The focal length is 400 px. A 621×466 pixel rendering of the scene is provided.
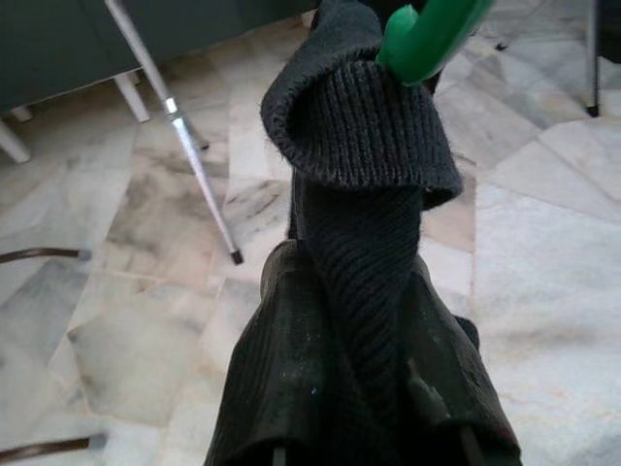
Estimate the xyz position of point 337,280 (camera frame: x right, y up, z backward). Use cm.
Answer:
(0.3, -0.7, -6.2)

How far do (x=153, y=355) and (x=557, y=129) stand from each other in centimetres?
119.3

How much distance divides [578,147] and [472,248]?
461 millimetres

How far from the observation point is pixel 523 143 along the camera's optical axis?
1080mm

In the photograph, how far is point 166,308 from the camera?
886 millimetres

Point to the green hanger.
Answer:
(427,36)

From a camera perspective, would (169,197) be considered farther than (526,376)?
Yes

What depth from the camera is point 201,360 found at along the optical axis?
81.2cm

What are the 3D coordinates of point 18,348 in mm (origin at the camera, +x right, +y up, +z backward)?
(-658, -256, -863)

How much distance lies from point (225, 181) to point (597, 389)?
0.964 meters

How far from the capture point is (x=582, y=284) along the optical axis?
84.2 cm

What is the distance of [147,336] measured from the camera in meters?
0.852

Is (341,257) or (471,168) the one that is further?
(471,168)

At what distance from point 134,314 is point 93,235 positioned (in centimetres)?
28.6

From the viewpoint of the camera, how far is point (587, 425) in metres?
0.695

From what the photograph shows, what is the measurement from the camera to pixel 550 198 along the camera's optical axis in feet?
3.177

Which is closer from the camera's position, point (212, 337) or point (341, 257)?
point (341, 257)

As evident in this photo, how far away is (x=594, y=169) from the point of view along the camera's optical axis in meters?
1.008
